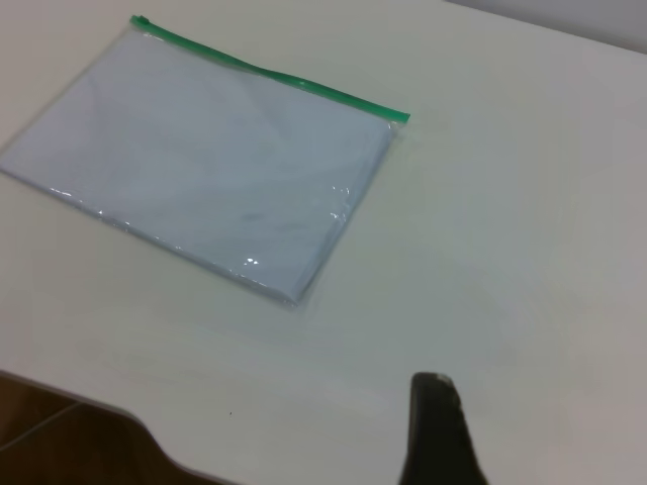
Operator: Which is nearest the camera out of point (x=502, y=391) and point (x=141, y=190)?
Robot: point (x=502, y=391)
Operator: How much more distant from the viewpoint is point (x=513, y=281) than point (x=199, y=399)? I need it in centimeters. Digits only.
Robot: 7.4
Operator: please estimate depth for point (x=159, y=305)
I need it in centimeters. Digits only.
Robot: 49.8
Operator: Estimate the distance between the camera and point (x=285, y=223). I need it in centimeters. Digits only.
Robot: 54.6
